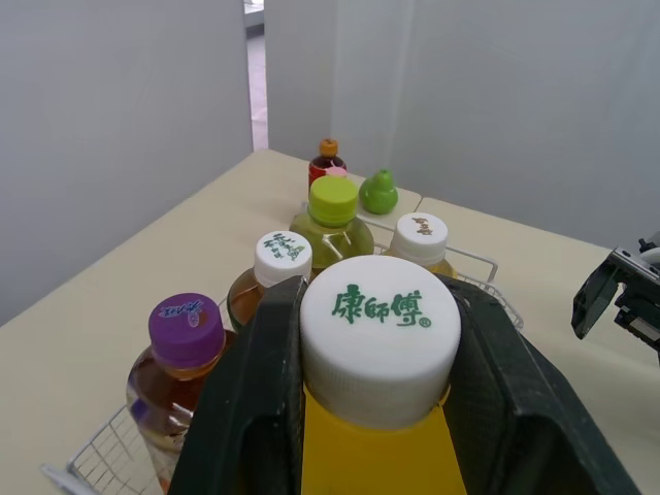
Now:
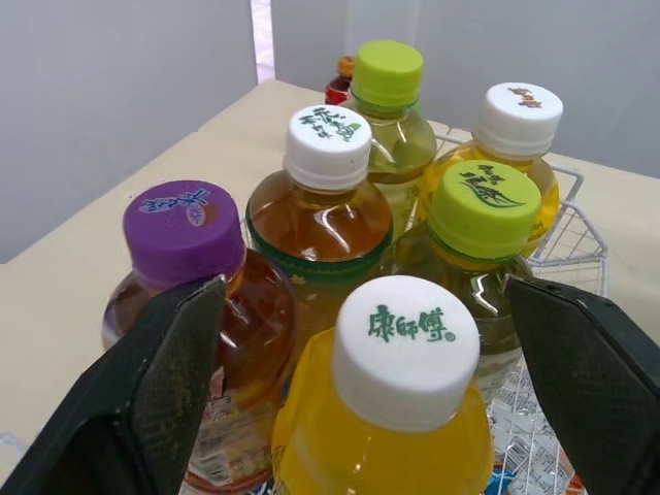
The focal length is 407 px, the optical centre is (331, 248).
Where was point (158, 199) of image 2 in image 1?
[170, 307]
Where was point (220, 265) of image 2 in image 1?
[207, 351]
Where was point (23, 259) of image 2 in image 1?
[32, 315]
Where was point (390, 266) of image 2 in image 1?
hidden
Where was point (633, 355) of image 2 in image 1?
on the gripper
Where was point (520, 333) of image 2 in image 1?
on the gripper
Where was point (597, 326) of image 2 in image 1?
on the gripper
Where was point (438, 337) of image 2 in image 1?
on the gripper
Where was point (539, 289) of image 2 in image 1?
on the gripper
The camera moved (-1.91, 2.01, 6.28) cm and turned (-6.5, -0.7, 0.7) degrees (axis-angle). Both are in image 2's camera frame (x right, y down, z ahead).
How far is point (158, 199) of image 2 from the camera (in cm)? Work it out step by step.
In image 1: (170, 307)
Lens distortion: small
With the camera's turn undone = (170, 307) rotated by (6.5, 0.7, -0.7) degrees = (178, 262)
Parallax in y = 262 − 199 = 63 px
Pixels from centre = 262 − 248 = 14 px
Depth = (focal length × move down − pixels from centre × move ahead) / parallax = (407 × 2.01 − 14 × 6.28) / 63 = (818.07 − 87.92) / 63 = 730.15 / 63 = 11.6 cm
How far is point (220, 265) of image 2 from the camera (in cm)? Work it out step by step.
In image 1: (207, 351)
Lens distortion: small
With the camera's turn undone = (207, 351) rotated by (6.5, 0.7, -0.7) degrees = (216, 304)
Parallax in y = 304 − 265 = 39 px
Pixels from centre = 304 − 248 = 56 px
Depth = (focal length × move down − pixels from centre × move ahead) / parallax = (407 × 2.01 − 56 × 6.28) / 39 = (818.07 − 351.68) / 39 = 466.39 / 39 = 12.0 cm
